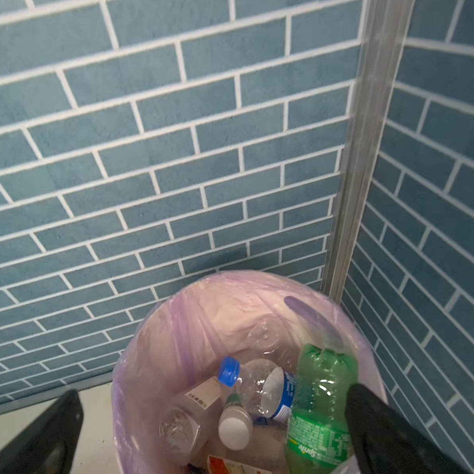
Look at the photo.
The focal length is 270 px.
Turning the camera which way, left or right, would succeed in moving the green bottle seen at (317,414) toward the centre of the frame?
Right.
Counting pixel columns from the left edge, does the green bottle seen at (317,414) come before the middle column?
No.
